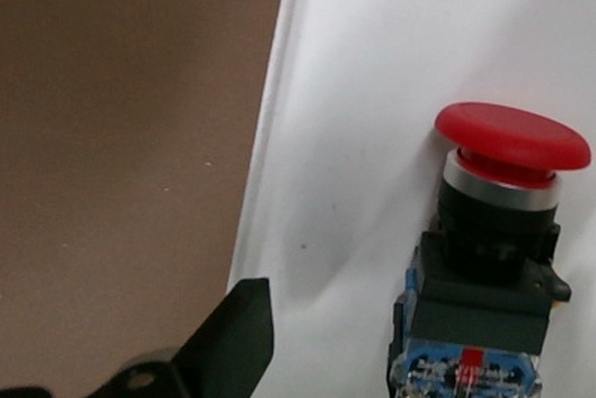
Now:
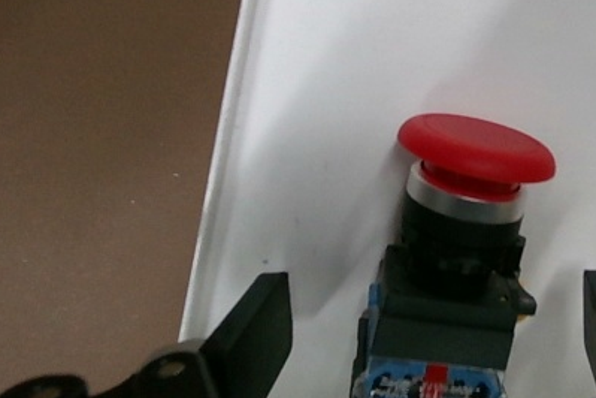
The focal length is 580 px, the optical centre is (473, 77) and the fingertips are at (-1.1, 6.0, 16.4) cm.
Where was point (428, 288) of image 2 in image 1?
[464, 273]
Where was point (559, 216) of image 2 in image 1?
[593, 203]
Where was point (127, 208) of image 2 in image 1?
[160, 196]
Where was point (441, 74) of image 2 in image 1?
[476, 62]
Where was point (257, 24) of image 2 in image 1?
[297, 13]
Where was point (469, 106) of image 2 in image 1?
[505, 95]
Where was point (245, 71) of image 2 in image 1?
[285, 59]
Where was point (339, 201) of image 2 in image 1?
[376, 187]
